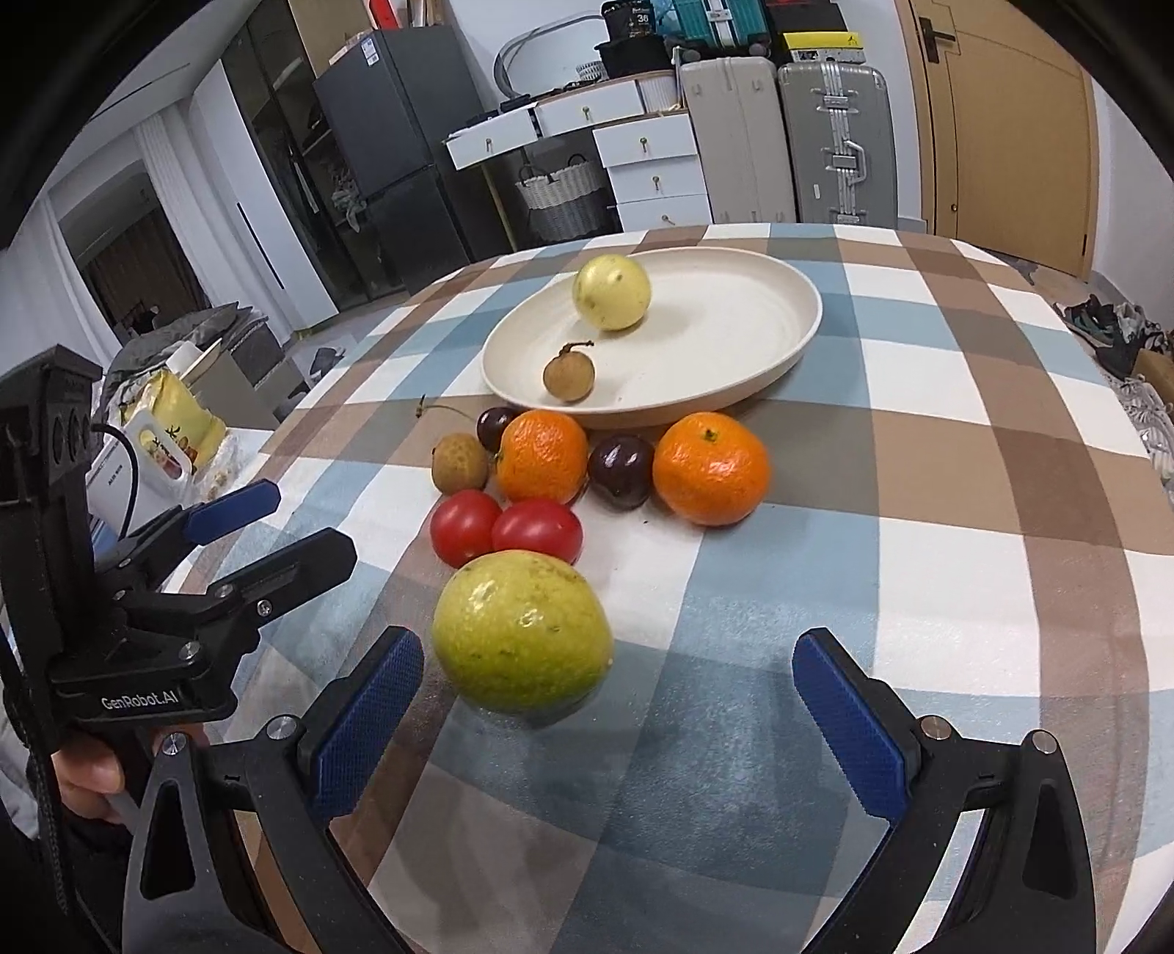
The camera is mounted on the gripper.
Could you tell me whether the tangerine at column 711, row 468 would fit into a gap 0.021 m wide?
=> no
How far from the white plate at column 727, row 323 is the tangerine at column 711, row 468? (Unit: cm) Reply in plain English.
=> The straight-line distance between the tangerine at column 711, row 468 and the white plate at column 727, row 323 is 17.9 cm.
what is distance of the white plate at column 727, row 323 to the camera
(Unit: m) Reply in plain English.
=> The estimated depth of the white plate at column 727, row 323 from the camera is 0.301 m.
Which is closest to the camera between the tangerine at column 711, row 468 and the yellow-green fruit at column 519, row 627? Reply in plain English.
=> Measured from the camera, the closer of the tangerine at column 711, row 468 and the yellow-green fruit at column 519, row 627 is the yellow-green fruit.
